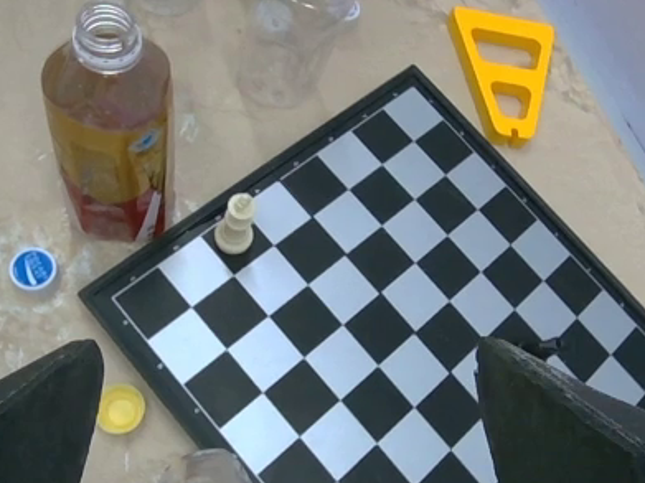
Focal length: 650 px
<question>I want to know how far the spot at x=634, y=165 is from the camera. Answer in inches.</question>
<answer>about 22.7 inches</answer>
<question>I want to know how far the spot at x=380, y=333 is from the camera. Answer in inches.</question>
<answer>about 17.1 inches</answer>
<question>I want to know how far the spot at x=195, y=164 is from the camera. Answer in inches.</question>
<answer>about 18.7 inches</answer>
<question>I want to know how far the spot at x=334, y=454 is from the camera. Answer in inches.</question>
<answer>about 15.7 inches</answer>
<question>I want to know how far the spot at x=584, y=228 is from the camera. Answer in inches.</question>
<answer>about 21.1 inches</answer>
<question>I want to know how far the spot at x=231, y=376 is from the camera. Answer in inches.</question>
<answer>about 15.8 inches</answer>
